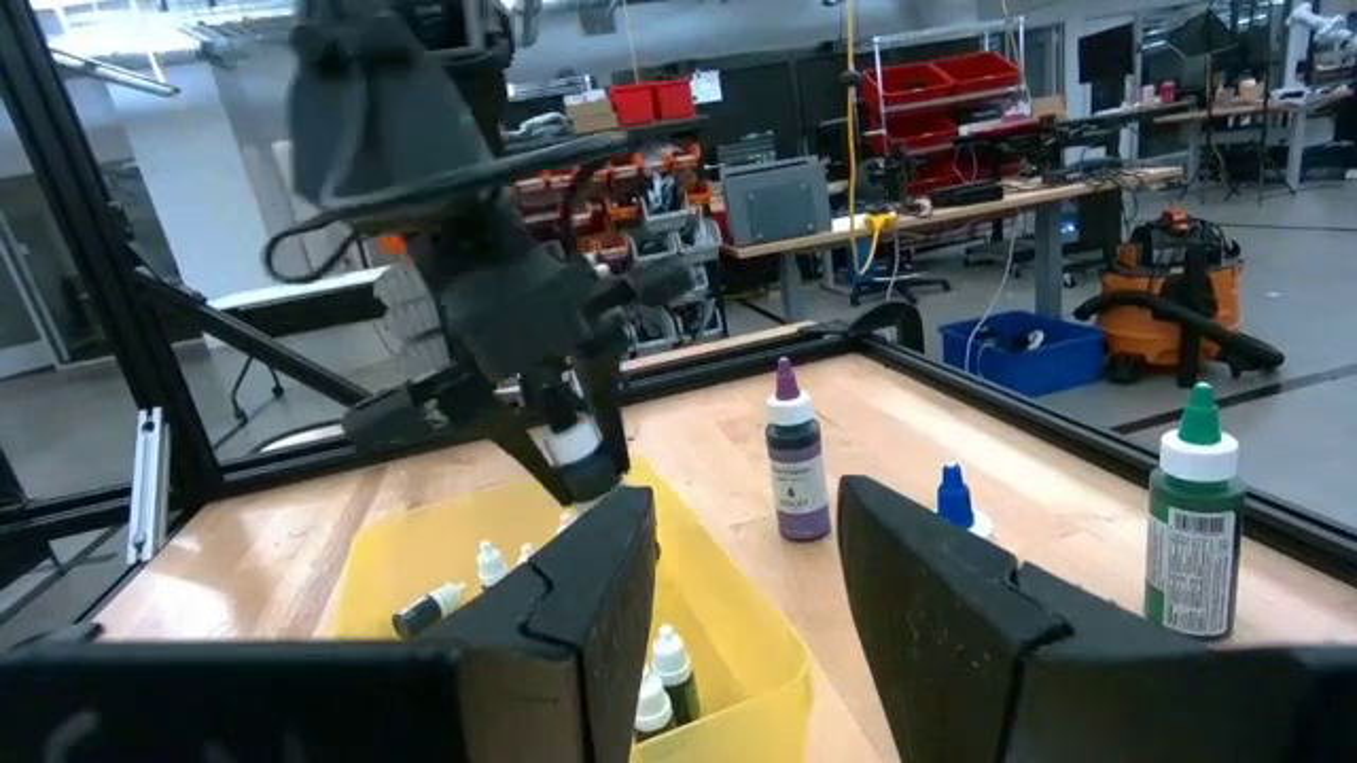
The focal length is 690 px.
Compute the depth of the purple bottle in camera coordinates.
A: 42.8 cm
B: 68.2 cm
A
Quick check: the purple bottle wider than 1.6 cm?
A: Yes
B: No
A
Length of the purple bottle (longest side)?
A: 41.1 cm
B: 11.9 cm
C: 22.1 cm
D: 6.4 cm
B
